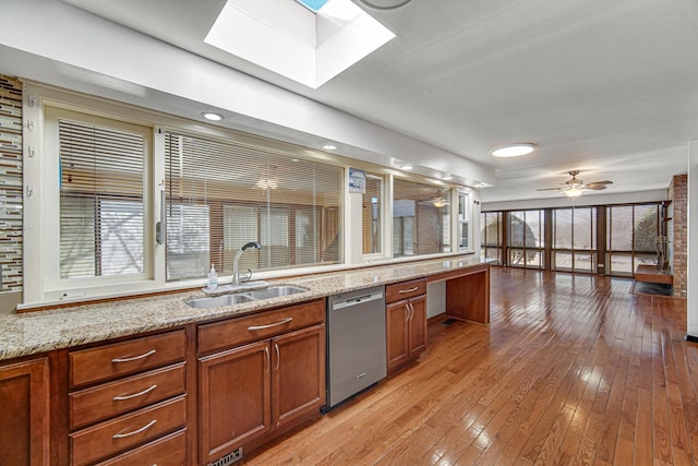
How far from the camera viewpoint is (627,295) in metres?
6.00

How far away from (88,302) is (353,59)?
2.20 m

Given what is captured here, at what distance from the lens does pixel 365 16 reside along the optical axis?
1.77m

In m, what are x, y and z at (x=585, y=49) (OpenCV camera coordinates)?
(1.38, -1.07, 1.71)

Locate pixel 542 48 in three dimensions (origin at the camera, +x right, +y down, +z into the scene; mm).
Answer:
(1123, -1069, 1694)

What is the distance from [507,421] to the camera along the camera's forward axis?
2070 mm

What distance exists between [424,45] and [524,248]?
33.5ft

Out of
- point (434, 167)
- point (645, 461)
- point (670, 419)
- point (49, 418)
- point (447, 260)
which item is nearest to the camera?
point (49, 418)

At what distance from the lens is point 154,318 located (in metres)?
1.49

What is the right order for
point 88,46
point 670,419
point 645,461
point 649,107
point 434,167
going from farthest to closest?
point 434,167
point 649,107
point 670,419
point 645,461
point 88,46

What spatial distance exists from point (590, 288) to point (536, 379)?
5577mm

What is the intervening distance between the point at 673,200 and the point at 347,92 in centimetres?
717

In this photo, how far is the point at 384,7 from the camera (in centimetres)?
138

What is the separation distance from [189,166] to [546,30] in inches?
95.4

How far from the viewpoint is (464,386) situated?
2537 millimetres

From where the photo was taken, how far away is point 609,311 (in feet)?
15.8

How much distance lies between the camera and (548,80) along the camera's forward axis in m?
2.06

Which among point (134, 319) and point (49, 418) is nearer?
point (49, 418)

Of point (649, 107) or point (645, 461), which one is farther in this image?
point (649, 107)

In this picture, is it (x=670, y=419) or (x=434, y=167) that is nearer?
(x=670, y=419)

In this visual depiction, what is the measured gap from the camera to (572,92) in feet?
7.35

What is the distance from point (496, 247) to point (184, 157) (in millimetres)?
10868

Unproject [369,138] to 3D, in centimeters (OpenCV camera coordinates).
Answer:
(20, -93, 286)
